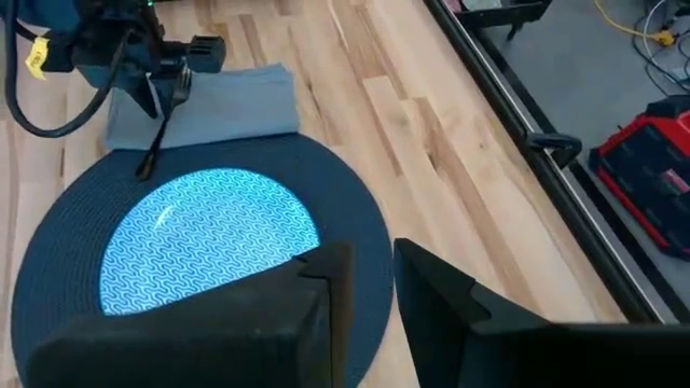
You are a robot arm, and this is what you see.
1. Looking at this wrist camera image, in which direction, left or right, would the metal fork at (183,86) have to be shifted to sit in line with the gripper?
right
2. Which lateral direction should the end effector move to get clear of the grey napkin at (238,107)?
right
